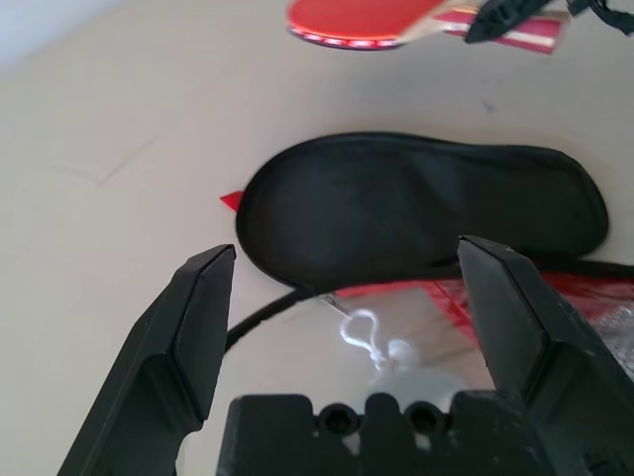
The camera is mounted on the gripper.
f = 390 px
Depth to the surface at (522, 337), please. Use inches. about 3.2 inches
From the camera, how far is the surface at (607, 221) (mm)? about 270 millimetres
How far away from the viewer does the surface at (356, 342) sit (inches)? about 9.9 inches
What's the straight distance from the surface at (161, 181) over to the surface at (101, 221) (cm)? about 7.1 centimetres
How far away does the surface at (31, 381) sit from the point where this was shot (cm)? about 28.1 centimetres
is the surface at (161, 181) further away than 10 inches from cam yes
